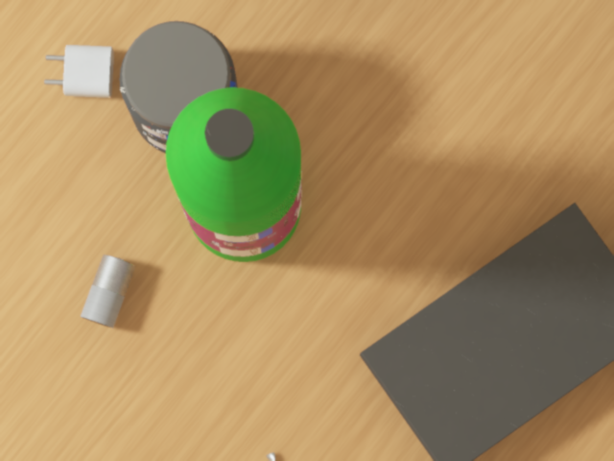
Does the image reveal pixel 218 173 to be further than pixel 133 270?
No

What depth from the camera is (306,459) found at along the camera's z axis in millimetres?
1498

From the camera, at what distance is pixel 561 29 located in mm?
1541

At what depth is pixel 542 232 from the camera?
148.7 cm

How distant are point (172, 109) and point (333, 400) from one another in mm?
260

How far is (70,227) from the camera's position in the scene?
59.86 inches

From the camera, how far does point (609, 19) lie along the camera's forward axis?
154.2cm

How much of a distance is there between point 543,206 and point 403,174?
4.32 inches

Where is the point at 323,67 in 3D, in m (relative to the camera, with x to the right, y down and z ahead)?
(0.013, -0.125, 1.537)

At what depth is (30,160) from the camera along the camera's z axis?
5.010 feet

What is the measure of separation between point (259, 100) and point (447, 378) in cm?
30.2

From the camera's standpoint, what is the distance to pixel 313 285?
4.971 ft

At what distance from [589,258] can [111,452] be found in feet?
1.266

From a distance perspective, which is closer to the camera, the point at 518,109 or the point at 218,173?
the point at 218,173

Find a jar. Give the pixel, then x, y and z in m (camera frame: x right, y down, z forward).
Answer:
(171, 75), at (-0.096, -0.110, 1.417)

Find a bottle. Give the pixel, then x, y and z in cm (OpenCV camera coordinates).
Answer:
(237, 173), at (-4.3, -3.6, 124.5)

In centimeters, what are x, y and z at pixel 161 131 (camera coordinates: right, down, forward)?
(-10.4, -7.1, 143.0)

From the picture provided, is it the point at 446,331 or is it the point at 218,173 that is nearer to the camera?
the point at 218,173

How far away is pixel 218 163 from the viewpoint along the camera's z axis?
1.239 m
